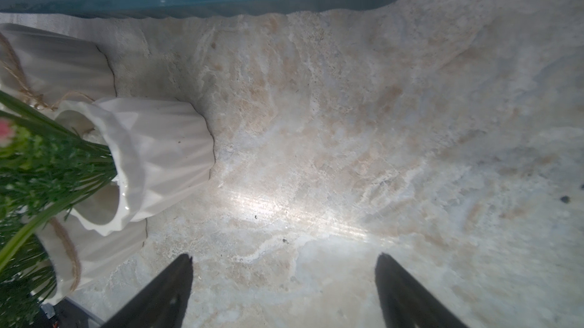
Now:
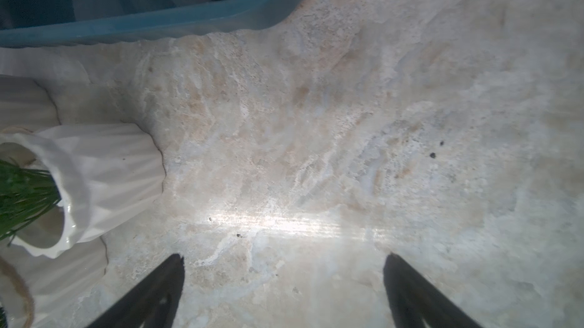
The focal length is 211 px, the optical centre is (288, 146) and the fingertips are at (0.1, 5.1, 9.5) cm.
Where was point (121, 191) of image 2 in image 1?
[174, 177]
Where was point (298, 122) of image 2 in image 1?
[380, 128]
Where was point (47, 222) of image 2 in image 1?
[100, 195]
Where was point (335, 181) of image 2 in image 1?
[414, 205]
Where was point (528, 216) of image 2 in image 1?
out of view
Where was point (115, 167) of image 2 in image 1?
[170, 150]
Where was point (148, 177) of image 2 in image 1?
[199, 164]
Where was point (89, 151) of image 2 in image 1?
[147, 130]
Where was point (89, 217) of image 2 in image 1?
[141, 200]
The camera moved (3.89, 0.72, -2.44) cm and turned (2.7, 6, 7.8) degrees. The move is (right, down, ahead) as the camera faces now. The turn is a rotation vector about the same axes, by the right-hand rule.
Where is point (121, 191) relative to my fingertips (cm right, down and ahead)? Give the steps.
Match in image 1: (174, 177)
Lens distortion: small
Corrected for the turn = (174, 177) rotated by (-2.7, -6, -7.8) degrees = (149, 208)
Disparity in x = 149 − 121 = 28 px
Pixels from centre = 149 − 288 = -139 px
Depth = (focal length × move right − pixels from centre × move ahead) ÷ disparity = (211 × 3.89 − (-139) × (-2.44)) ÷ 28 = (820.79 − 339.16) ÷ 28 = 481.63 ÷ 28 = 17.2 cm
Right of the camera ≈ -13.6 cm
Down from the camera ≈ 3.5 cm
Offset = (right, down, depth) − fingertips = (-13.6, 3.5, 17.2) − (0.1, 5.1, 9.5) = (-13.7, -1.6, 7.7) cm
Between the fingers? no
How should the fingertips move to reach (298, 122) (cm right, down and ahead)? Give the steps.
Match in image 1: (380, 128)
Lens distortion: small
Corrected for the turn = (380, 128) rotated by (-2.7, -6, -7.8) degrees = (352, 128)
Disparity in x = 352 − 298 = 54 px
Pixels from centre = 352 − 288 = 64 px
Depth = (focal length × move right − pixels from centre × move ahead) ÷ disparity = (211 × 3.89 − 64 × (-2.44)) ÷ 54 = (820.79 − (-156.16)) ÷ 54 = 976.95 ÷ 54 = 18.1 cm
Right of the camera ≈ 0.8 cm
Down from the camera ≈ -1.9 cm
Offset = (right, down, depth) − fingertips = (0.8, -1.9, 18.1) − (0.1, 5.1, 9.5) = (0.7, -7.0, 8.6) cm
Between the fingers? no
